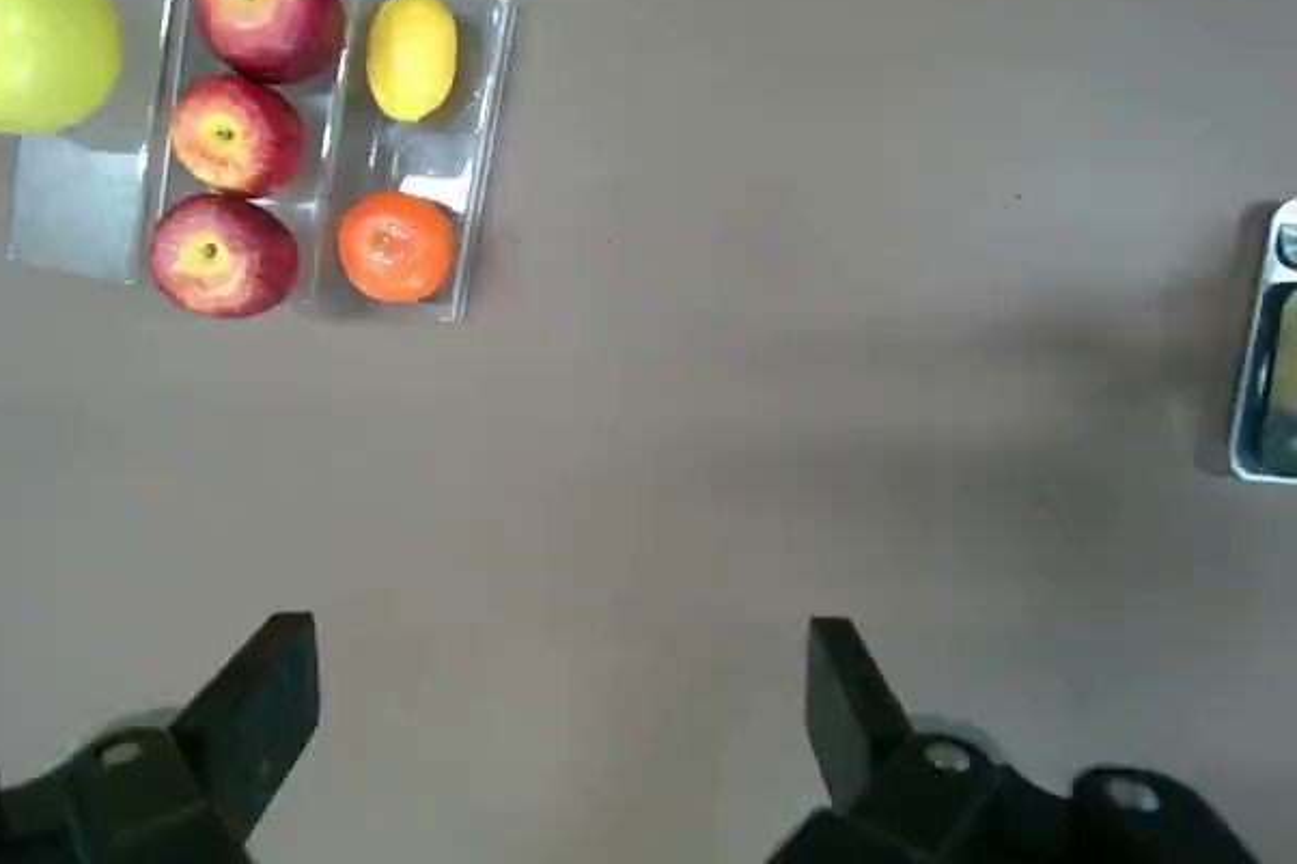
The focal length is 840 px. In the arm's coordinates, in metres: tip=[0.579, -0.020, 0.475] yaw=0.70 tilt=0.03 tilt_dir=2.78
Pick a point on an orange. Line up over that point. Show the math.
Orange: at (395, 233)
Where the gripper would land: (619, 360)
Gap right in the picture ≈ -0.143 m
Gap up in the picture ≈ 0.092 m
Picture right, in the arm's axes = (cos(yaw), sin(yaw)) = (cos(0.70), sin(0.70)) = (0.765, 0.644)
Picture up, in the arm's axes = (-sin(yaw), cos(yaw)) = (-0.644, 0.765)
Move = gap right × picture right + gap up × picture up = -0.143 × (0.765, 0.644) + 0.092 × (-0.644, 0.765) = (-0.169, -0.022) m
New position = tip + move = (0.579, -0.020) + (-0.169, -0.022) = (0.410, -0.042) m
Length of the move = √((-0.169)² + (-0.022)²) = 0.170 m
Lined up before moving (within 0.02 m)? 0.170 ≥ 0.02, so no
